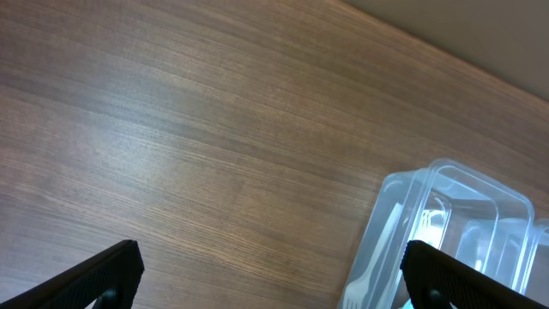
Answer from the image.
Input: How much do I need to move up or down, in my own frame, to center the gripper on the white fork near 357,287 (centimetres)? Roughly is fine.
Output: down 24
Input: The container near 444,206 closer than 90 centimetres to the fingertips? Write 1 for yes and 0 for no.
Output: 1
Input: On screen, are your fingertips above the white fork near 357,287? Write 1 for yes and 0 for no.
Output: 1
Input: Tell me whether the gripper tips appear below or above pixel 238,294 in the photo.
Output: above
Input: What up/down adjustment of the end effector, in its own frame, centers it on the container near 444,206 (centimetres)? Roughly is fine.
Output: down 16
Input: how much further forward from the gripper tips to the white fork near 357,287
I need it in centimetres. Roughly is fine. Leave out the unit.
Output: 17
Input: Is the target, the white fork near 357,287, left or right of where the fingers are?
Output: right
